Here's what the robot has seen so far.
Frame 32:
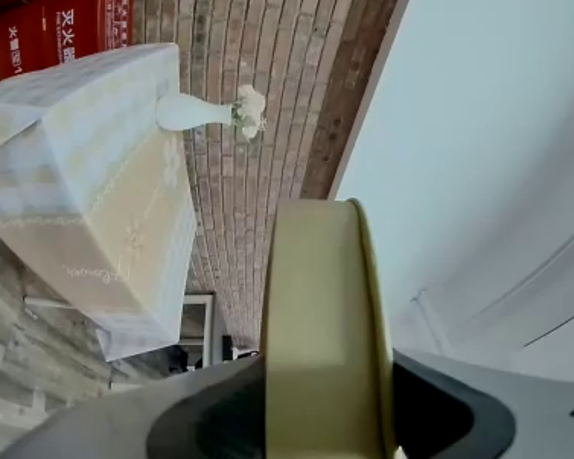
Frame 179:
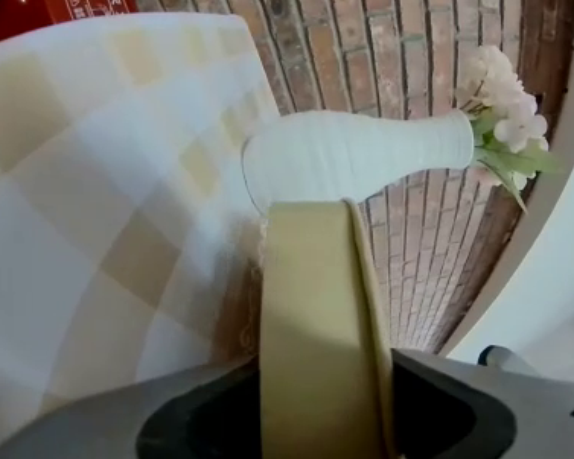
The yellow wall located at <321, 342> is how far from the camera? The depth is 0.081m.
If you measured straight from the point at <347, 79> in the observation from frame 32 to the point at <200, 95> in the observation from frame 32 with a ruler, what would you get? approx 0.601m
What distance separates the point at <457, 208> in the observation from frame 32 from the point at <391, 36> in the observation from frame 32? Approximately 1.137m.
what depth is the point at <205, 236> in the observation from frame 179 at It's about 0.134m away.
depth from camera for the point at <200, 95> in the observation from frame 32 About 0.853m from the camera.
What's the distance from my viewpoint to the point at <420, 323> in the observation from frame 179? 1.283m.
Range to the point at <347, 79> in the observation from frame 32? Estimated at 0.848m.
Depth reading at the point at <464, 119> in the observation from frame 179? Looks like 0.155m.
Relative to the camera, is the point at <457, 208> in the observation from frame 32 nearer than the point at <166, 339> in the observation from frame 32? no
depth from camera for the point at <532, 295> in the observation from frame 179 About 0.762m from the camera.
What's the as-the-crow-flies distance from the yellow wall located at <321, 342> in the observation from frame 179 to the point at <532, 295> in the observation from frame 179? 1.449m or so.
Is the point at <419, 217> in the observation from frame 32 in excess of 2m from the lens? no
